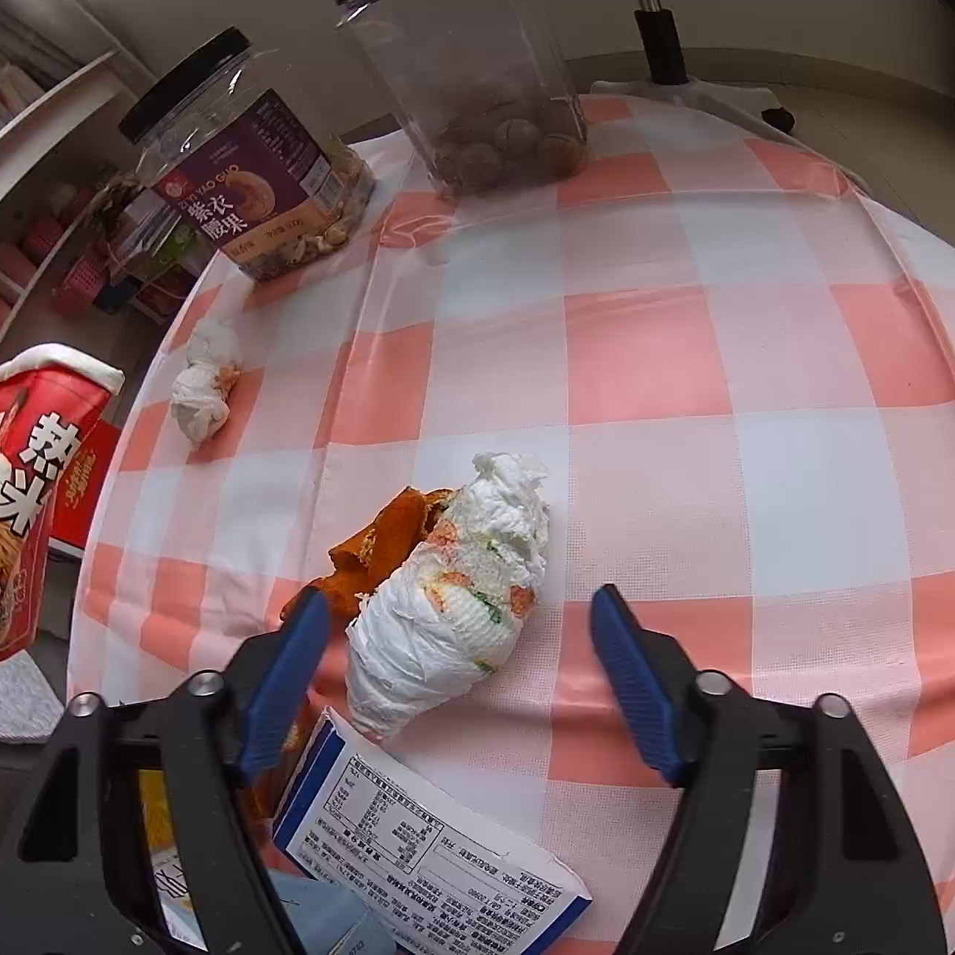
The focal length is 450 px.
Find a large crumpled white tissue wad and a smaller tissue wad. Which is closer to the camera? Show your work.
Large crumpled white tissue wad: at (463, 596), depth ≈ 10.9 cm
Smaller tissue wad: at (204, 381), depth ≈ 21.3 cm
Depths: 10.9 < 21.3
Closer to the camera: large crumpled white tissue wad
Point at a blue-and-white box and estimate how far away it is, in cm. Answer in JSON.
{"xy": [425, 831], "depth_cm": 9.6}
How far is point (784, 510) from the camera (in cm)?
10.6
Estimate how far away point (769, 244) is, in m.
0.135
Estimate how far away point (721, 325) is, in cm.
13.4
